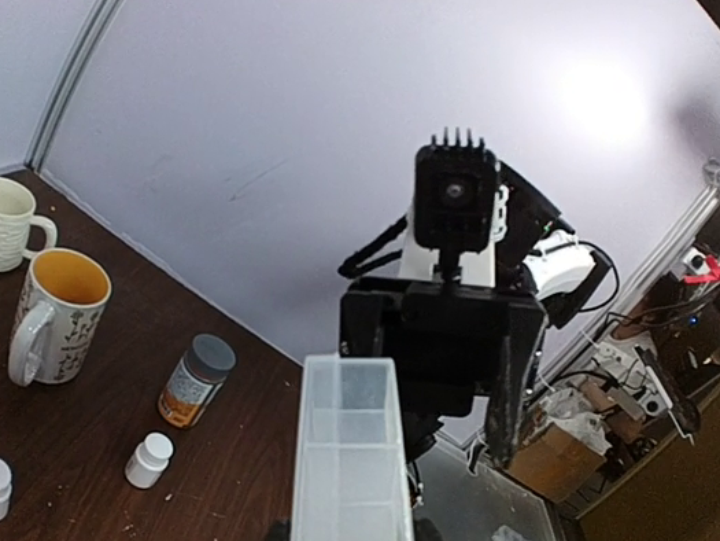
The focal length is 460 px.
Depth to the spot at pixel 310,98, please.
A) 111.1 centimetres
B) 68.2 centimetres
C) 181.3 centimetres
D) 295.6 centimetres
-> B
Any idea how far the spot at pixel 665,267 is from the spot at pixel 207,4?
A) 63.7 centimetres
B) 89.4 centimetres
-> B
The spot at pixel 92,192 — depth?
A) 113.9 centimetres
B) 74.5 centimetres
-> B
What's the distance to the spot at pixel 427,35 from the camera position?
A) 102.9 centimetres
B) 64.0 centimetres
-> B
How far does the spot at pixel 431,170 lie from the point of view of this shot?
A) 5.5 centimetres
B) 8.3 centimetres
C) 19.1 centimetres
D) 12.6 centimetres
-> C
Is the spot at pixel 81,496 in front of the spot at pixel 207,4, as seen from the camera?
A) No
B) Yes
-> B
